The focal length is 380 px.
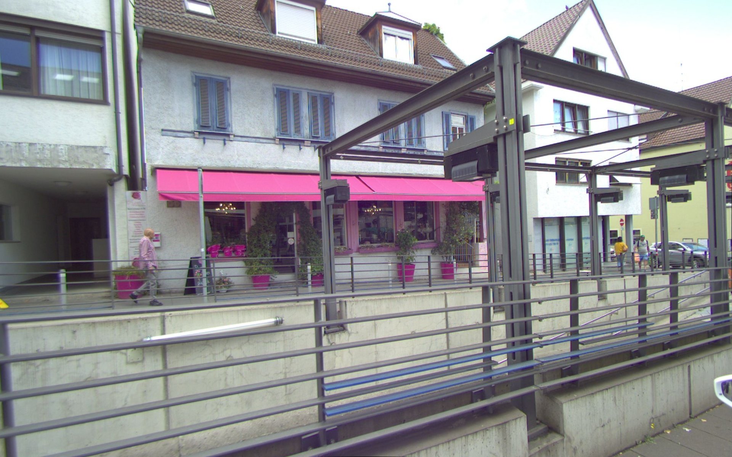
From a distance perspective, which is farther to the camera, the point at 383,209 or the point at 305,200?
the point at 383,209

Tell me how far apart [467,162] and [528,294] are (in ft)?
16.2

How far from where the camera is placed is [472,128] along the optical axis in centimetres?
244

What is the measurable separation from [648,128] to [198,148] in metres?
10.3

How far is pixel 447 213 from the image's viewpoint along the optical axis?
14132 mm

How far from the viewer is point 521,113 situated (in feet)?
7.33

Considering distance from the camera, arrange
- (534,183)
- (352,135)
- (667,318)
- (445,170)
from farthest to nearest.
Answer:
(534,183)
(667,318)
(352,135)
(445,170)

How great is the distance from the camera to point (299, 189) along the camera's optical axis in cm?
1070

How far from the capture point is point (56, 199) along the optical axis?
1484 cm

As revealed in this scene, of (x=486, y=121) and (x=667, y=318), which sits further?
(x=667, y=318)

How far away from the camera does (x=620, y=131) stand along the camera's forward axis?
4483mm

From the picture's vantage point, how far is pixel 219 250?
13131mm

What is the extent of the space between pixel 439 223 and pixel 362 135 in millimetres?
11362

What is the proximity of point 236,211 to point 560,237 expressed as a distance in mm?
15169

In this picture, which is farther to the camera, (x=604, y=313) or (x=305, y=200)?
(x=305, y=200)

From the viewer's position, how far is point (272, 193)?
33.5 ft

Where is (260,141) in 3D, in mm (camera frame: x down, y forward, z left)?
(-2642, 11465, 3301)

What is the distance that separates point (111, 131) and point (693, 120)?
11540 millimetres

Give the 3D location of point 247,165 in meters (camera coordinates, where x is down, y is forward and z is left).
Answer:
(-1.90, 11.23, 3.64)

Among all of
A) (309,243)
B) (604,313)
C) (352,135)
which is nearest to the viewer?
(352,135)

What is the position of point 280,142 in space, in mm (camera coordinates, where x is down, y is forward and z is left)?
(-2688, 11766, 2766)

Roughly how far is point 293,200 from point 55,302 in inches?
247

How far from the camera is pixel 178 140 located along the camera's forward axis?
1037cm
